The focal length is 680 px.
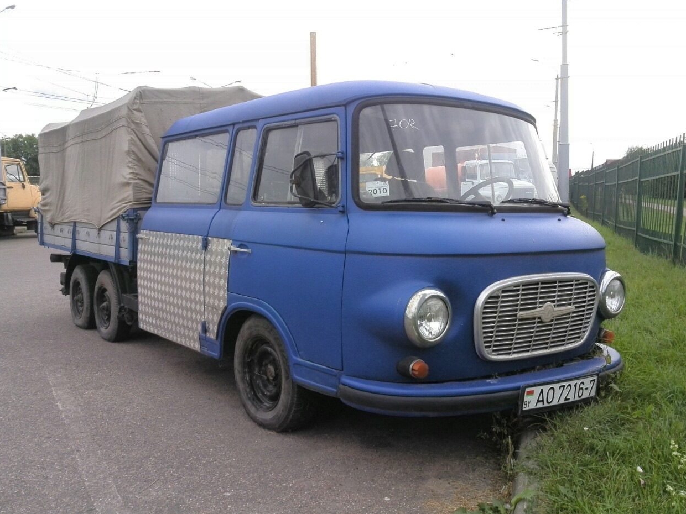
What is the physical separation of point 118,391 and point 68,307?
4.59m

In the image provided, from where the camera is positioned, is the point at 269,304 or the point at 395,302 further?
the point at 269,304

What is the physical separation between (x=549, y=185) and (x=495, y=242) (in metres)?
1.25

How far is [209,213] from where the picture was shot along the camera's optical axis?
5.18 meters

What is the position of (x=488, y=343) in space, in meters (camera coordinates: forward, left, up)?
(3.68, -0.79, -0.47)

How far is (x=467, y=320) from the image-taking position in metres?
3.64

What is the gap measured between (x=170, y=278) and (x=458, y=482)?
2.95 meters

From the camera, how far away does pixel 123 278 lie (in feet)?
22.9

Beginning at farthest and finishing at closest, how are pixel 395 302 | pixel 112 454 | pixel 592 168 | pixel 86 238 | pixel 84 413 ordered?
1. pixel 592 168
2. pixel 86 238
3. pixel 84 413
4. pixel 112 454
5. pixel 395 302

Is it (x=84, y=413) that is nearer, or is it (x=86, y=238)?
(x=84, y=413)

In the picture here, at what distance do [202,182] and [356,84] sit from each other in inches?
73.4

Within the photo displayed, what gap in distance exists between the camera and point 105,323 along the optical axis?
7.41 meters

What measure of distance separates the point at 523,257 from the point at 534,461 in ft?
3.64

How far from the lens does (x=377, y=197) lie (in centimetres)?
392

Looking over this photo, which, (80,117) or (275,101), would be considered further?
(80,117)

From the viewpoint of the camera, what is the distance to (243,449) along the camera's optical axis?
4.26m

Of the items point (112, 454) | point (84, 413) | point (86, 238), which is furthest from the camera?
point (86, 238)

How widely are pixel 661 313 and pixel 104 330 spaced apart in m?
5.69

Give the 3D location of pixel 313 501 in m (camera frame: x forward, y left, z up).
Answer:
(3.57, 0.16, -1.29)

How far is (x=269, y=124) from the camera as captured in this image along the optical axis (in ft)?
15.3

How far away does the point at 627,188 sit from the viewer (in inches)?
567

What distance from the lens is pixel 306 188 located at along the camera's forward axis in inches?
160

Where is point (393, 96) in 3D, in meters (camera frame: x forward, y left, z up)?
(4.09, -0.31, 0.97)
